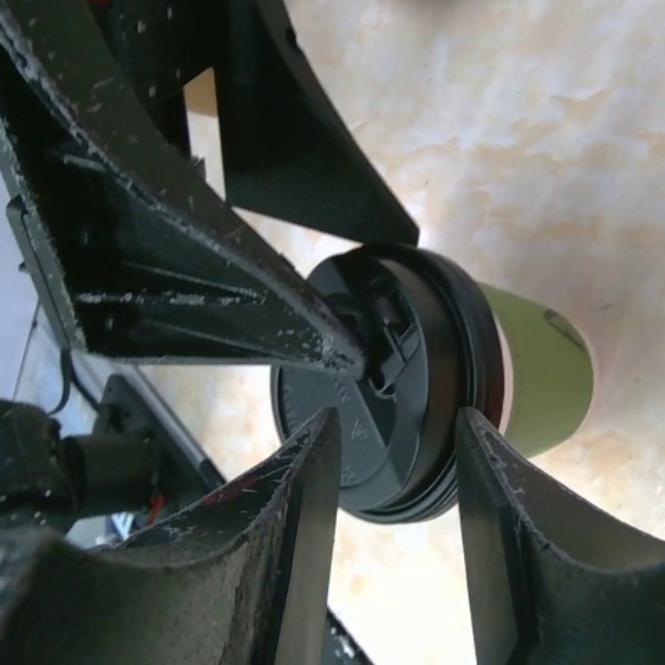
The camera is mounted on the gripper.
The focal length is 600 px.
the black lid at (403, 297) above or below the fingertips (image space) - above
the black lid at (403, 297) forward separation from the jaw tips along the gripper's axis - 3.5 cm
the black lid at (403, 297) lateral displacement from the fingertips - 0.1 cm right
